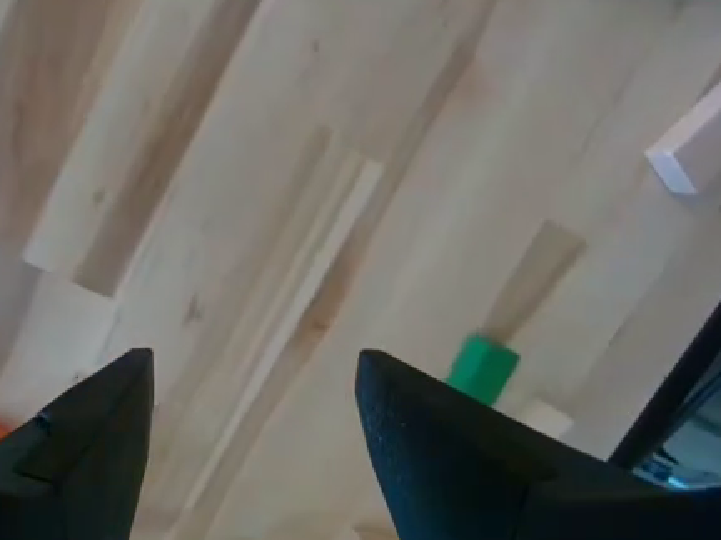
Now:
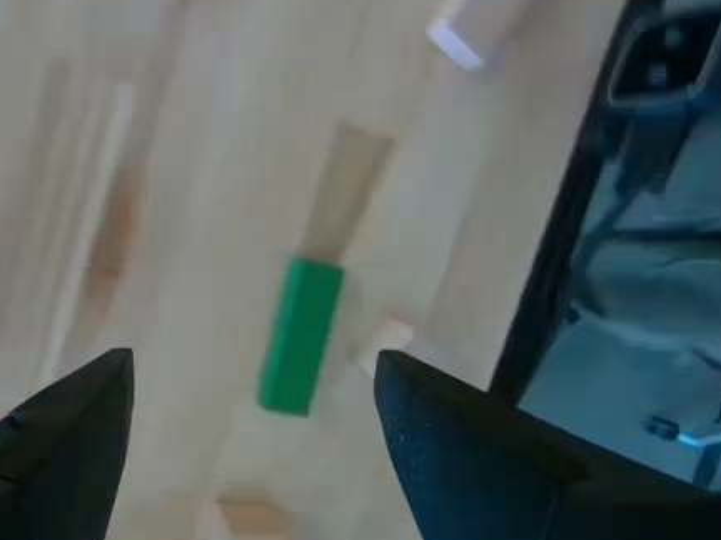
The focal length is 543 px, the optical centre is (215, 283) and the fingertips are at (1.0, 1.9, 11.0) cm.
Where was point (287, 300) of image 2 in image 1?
[456, 371]
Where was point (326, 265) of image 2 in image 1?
[501, 348]
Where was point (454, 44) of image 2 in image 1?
[672, 169]
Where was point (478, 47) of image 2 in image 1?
[695, 178]
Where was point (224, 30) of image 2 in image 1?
[470, 128]
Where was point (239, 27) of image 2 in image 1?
[484, 127]
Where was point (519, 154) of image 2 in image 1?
[696, 272]
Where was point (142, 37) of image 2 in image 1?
[398, 124]
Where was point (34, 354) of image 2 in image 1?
[237, 386]
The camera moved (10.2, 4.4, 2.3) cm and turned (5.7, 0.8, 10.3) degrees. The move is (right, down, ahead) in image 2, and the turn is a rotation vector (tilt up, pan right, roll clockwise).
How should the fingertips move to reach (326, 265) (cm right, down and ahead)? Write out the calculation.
Match in image 1: (501, 348)
Lens distortion: small
Corrected for the turn = (501, 348) rotated by (-5.7, -0.8, -10.3) degrees = (507, 350)
Disparity in x = 507 − 326 = 181 px
Pixels from centre = 507 − 215 = 292 px
Depth = (focal length × move right − pixels from centre × move ahead) ÷ disparity = (543 × 10.2 − 292 × 2.3) ÷ 181 = (5538.6 − 671.6) ÷ 181 = 4867 ÷ 181 = 26.9 cm
Right of the camera = (x − centre x) × depth ÷ focal length = (326 − 215) × 26.9 ÷ 543 = 5.5 cm
Down from the camera = (y − centre y) × depth ÷ focal length = (265 − 283) × 26.9 ÷ 543 = -0.9 cm
Offset = (right, down, depth) − fingertips = (5.5, -0.9, 26.9) − (1.0, 1.9, 11.0) = (4.5, -2.8, 15.9) cm
Between the fingers? no
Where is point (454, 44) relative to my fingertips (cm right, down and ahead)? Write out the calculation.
Match in image 1: (672, 169)
Lens distortion: small
Corrected for the turn = (672, 169) rotated by (-5.7, -0.8, -10.3) degrees = (627, 149)
Disparity in x = 627 − 454 = 173 px
Pixels from centre = 627 − 215 = 412 px
Depth = (focal length × move right − pixels from centre × move ahead) ÷ disparity = (543 × 10.2 − 412 × 2.3) ÷ 173 = (5538.6 − 947.6) ÷ 173 = 4591 ÷ 173 = 26.5 cm
Right of the camera ≈ 11.8 cm
Down from the camera ≈ -11.9 cm
Offset = (right, down, depth) − fingertips = (11.8, -11.9, 26.5) − (1.0, 1.9, 11.0) = (10.8, -13.8, 15.5) cm
Between the fingers? no
